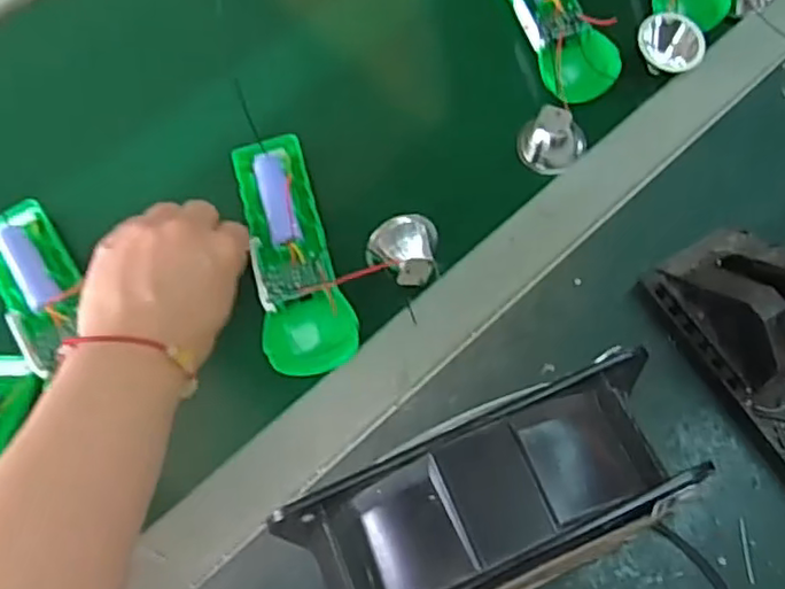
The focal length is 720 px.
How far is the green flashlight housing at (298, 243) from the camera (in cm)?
43.5
